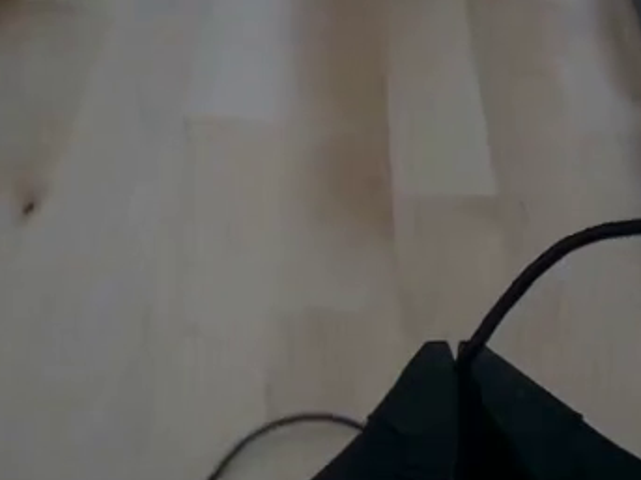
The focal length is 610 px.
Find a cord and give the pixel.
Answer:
(499, 310)

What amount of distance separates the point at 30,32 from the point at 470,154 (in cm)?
20.4

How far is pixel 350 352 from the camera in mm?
205

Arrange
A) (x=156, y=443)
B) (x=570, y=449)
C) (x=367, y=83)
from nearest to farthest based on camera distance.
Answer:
(x=570, y=449) → (x=156, y=443) → (x=367, y=83)

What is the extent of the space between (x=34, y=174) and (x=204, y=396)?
0.376 ft

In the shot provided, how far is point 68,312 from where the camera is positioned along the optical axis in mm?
213

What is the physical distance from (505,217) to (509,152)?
0.119 feet

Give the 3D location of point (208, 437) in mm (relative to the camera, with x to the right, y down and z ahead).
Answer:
(-34, 61, 189)

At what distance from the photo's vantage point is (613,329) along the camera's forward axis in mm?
210

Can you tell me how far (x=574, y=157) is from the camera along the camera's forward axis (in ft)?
0.844

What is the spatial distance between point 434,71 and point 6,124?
18.4 centimetres

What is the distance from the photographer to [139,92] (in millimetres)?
273

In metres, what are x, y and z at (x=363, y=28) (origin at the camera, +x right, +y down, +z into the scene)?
(0.022, -0.104, 0.302)

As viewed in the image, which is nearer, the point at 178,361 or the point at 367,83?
the point at 178,361

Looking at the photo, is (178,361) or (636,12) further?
(636,12)

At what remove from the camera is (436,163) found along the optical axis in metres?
0.254

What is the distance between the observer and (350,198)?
0.242 m

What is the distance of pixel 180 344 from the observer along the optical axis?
0.678ft
